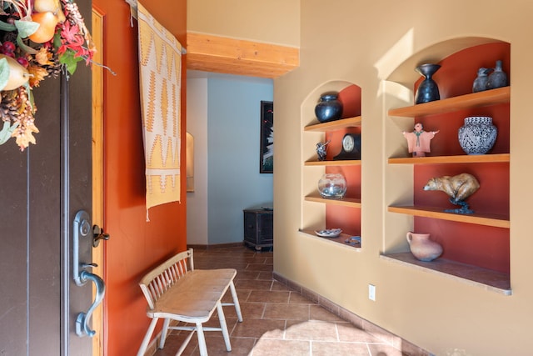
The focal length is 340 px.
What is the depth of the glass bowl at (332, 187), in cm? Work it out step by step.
Endpoints: (317, 185), (346, 185)
Real size: about 29.3 cm
Size in the image = 346 - 317 = 29 px
Distance = focal length * real size / size in the image = 340 * 29.3 / 29 = 343.5 cm
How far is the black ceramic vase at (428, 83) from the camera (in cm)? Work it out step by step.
Endpoints: (428, 63), (427, 102)
Real size: about 27.9 cm
Size in the image = sqrt((428 - 427)^2 + (102 - 63)^2) = 39 px
Distance = focal length * real size / size in the image = 340 * 27.9 / 39 = 243.2 cm
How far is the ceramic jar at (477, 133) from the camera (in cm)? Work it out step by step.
Endpoints: (457, 135), (497, 135)
Real size: about 24.1 cm
Size in the image = 497 - 457 = 40 px
Distance = focal length * real size / size in the image = 340 * 24.1 / 40 = 204.8 cm
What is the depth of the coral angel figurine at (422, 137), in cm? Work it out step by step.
Endpoints: (421, 123), (409, 153)
Real size: about 23.8 cm
Size in the image = sqrt((421 - 409)^2 + (153 - 123)^2) = 32 px
Distance = focal length * real size / size in the image = 340 * 23.8 / 32 = 252.9 cm
